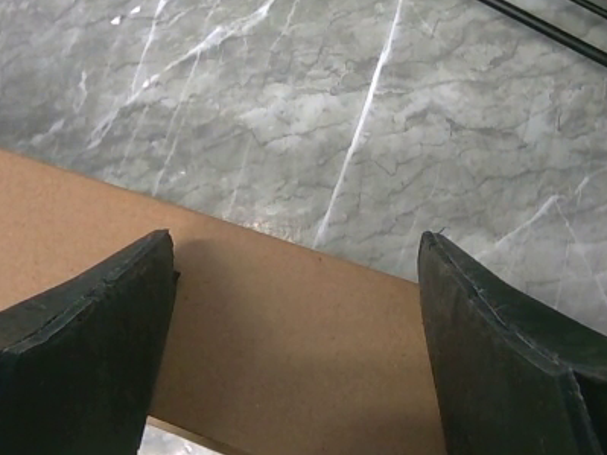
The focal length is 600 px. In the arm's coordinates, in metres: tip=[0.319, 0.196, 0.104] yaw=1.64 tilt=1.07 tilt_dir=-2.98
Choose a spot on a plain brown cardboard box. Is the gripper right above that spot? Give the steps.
Plain brown cardboard box: pixel (295, 367)
Where the gripper would land: (296, 249)
Gap right in the picture ≈ 0.001 m
Gap up in the picture ≈ -0.027 m
Picture right, in the arm's axes = (cos(yaw), sin(yaw)) = (cos(1.64), sin(1.64)) = (-0.069, 0.998)
Picture up, in the arm's axes = (-sin(yaw), cos(yaw)) = (-0.998, -0.069)
Move = gap right × picture right + gap up × picture up = 0.001 × (-0.069, 0.998) + (-0.027) × (-0.998, -0.069) = (0.027, 0.003) m
Goal = tip + move = (0.319, 0.196) + (0.027, 0.003) = (0.346, 0.199) m
Length of the move = √(0.027² + 0.003²) = 0.027 m
Lined up (within 0.02 m)? 0.027 ≥ 0.02, so no
